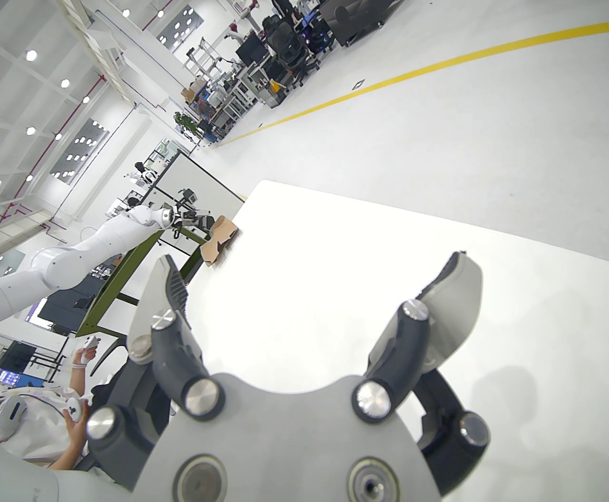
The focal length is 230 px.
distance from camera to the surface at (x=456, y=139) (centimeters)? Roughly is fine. 114 centimeters
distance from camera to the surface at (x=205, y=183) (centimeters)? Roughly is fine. 163 centimeters
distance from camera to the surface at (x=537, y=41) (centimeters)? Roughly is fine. 109 centimeters
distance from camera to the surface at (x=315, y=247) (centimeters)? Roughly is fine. 45 centimeters
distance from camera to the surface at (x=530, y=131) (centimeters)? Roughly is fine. 89 centimeters
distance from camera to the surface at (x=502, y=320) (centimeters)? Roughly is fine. 20 centimeters
